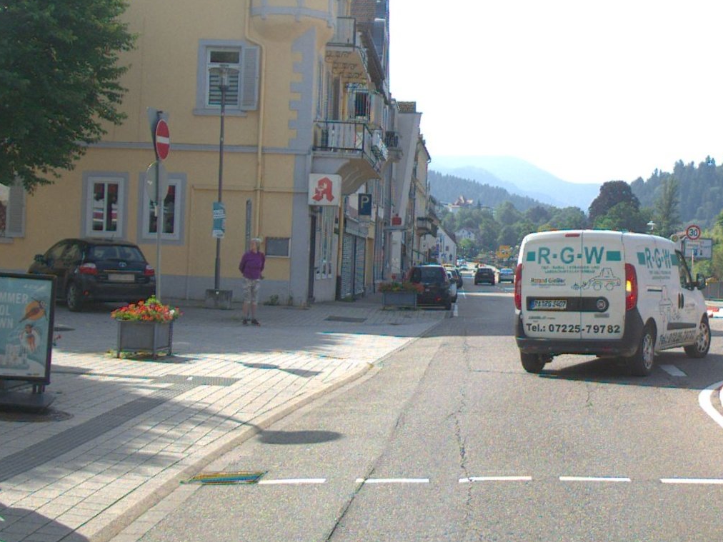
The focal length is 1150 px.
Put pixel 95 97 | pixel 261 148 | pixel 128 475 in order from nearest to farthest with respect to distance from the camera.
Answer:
pixel 128 475
pixel 95 97
pixel 261 148

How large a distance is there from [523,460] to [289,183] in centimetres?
2361

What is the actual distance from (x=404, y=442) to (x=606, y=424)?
205 centimetres

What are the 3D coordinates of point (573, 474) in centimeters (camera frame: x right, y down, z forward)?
(149, 137, 807)

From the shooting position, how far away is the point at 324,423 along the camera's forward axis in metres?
10.9

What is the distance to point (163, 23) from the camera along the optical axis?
32375mm

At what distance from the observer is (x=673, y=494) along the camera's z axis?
732 centimetres

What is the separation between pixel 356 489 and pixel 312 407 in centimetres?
434

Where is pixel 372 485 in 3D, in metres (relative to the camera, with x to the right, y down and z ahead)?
(0.08, 1.36, 7.75)

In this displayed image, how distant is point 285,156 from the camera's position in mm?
31792

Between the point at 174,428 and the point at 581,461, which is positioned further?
the point at 174,428

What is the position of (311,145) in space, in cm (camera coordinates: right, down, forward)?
(-134, -327, 3177)

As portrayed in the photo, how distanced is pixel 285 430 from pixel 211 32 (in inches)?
912

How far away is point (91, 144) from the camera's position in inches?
1288

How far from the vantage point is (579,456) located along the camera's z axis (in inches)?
346

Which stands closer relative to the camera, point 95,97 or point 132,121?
point 95,97

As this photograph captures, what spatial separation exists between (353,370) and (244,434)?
5292mm

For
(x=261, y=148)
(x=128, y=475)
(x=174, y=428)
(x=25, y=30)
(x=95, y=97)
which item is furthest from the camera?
(x=261, y=148)

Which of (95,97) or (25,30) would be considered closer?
(25,30)

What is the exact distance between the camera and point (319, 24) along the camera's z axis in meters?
31.7

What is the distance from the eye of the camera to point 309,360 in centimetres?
1692

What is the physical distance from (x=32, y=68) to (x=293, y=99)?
769 centimetres

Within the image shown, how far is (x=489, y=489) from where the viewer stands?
7.54 meters
